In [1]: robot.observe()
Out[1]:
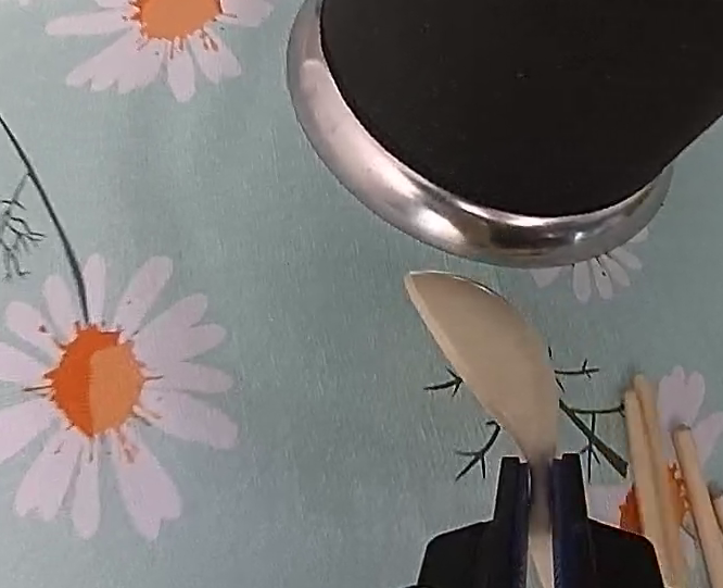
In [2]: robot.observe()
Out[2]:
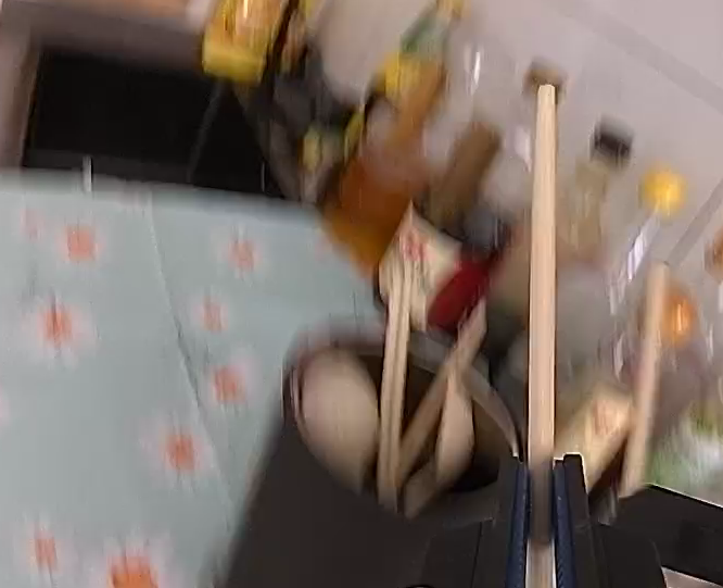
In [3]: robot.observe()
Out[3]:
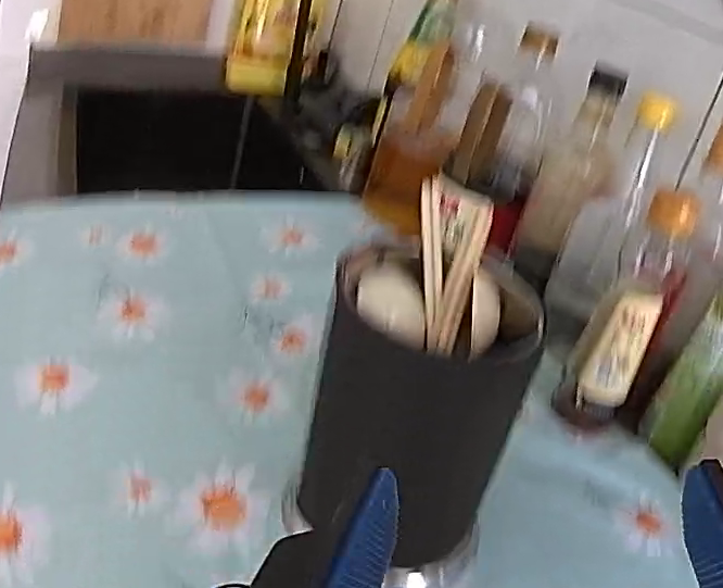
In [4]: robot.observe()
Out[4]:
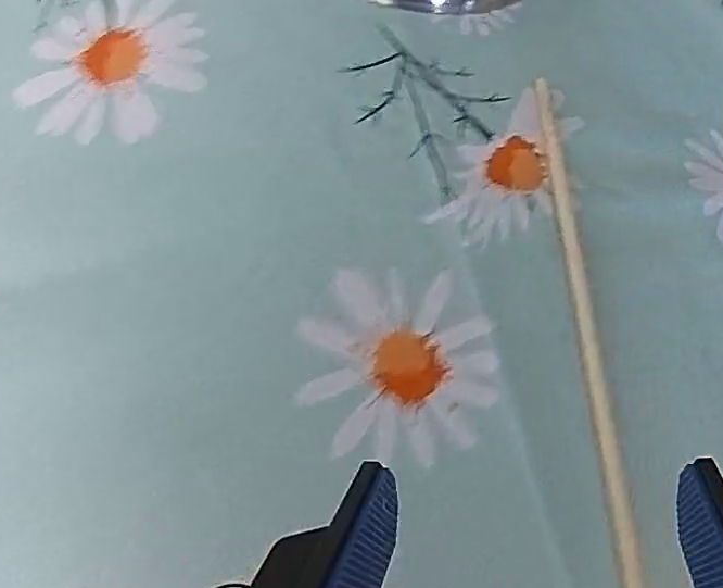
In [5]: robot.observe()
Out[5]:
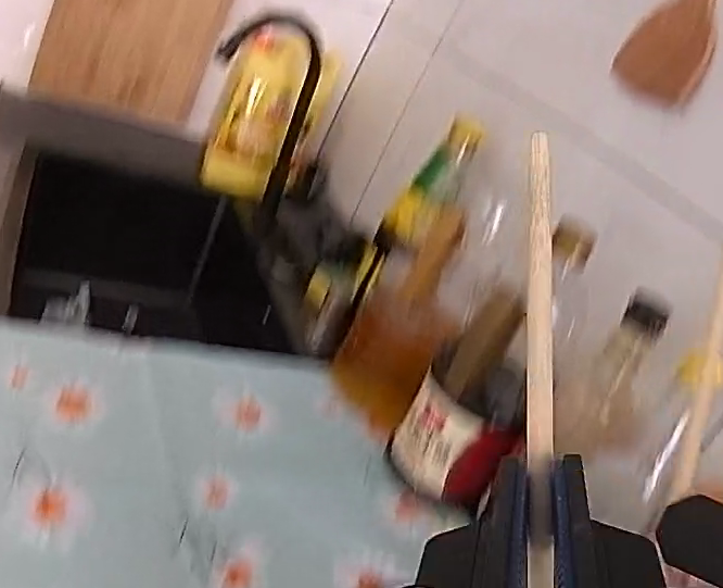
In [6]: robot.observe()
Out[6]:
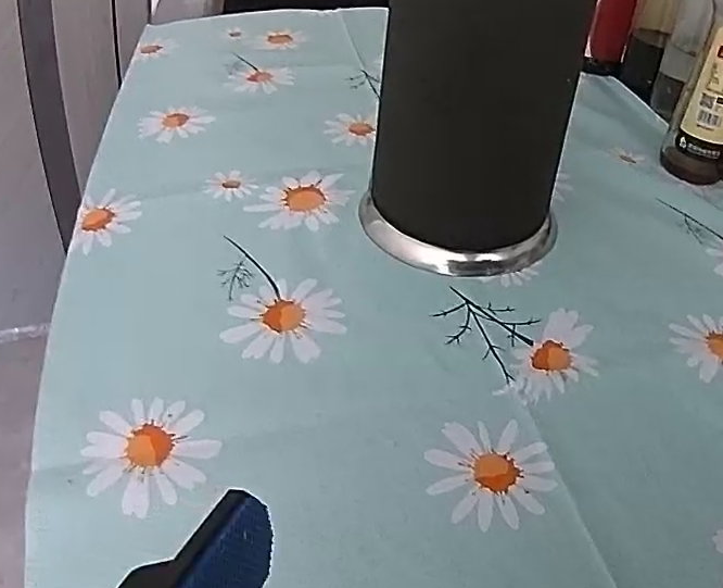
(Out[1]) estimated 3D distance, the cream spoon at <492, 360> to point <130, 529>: 0.083 meters.
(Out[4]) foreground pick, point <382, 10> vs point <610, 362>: Point <610, 362>.
